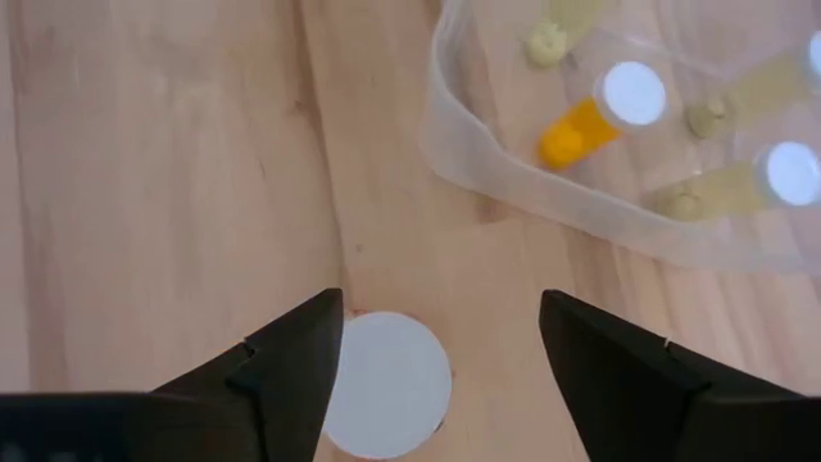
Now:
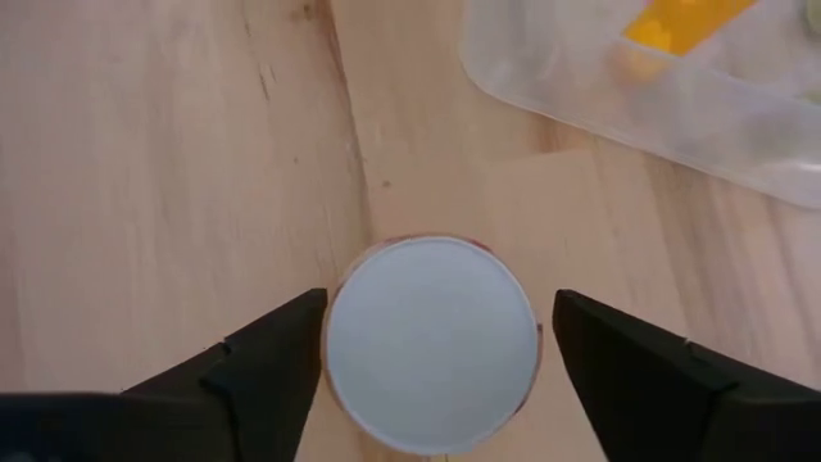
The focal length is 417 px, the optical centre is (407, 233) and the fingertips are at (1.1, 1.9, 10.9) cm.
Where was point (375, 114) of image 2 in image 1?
[351, 191]
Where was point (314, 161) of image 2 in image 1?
[302, 229]
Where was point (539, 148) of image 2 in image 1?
[481, 218]
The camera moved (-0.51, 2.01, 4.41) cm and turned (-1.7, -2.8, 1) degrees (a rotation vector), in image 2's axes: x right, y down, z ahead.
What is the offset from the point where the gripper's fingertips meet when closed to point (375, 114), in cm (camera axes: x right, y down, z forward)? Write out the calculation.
Match in image 1: (351, 191)
Lens distortion: small
Corrected for the turn = (351, 191) rotated by (1.7, 2.8, -1) degrees = (371, 180)
Parallax in y = 180 - 114 = 66 px
Pixels from centre = 180 - 233 = -53 px
Depth = (focal length * move down - pixels from centre * move ahead) / parallax = (417 * 2.01 - (-53) * 4.41) / 66 = (838.17 - (-233.73)) / 66 = 1071.9 / 66 = 16.2 cm
Right of the camera = (x - centre x) * depth / focal length = (375 - 407) * 16.2 / 417 = -1.2 cm
Down from the camera = (y - centre y) * depth / focal length = (114 - 233) * 16.2 / 417 = -4.6 cm
Offset = (right, down, depth) - fingertips = (-1.2, -4.6, 16.2) - (1.1, 1.9, 10.9) = (-2.3, -6.5, 5.3) cm
If I closed now, would that point be between the fingertips? no
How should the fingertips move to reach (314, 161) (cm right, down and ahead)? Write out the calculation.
Match in image 1: (302, 229)
Lens distortion: small
Corrected for the turn = (302, 229) rotated by (1.7, 2.8, -1) degrees = (323, 218)
Parallax in y = 218 - 161 = 57 px
Pixels from centre = 218 - 233 = -15 px
Depth = (focal length * move down - pixels from centre * move ahead) / parallax = (417 * 2.01 - (-15) * 4.41) / 57 = (838.17 - (-66.15)) / 57 = 904.32 / 57 = 15.9 cm
Right of the camera = (x - centre x) * depth / focal length = (314 - 407) * 15.9 / 417 = -3.5 cm
Down from the camera = (y - centre y) * depth / focal length = (161 - 233) * 15.9 / 417 = -2.7 cm
Offset = (right, down, depth) - fingertips = (-3.5, -2.7, 15.9) - (1.1, 1.9, 10.9) = (-4.6, -4.6, 5.0) cm
If I closed now, would that point be between the fingertips? no
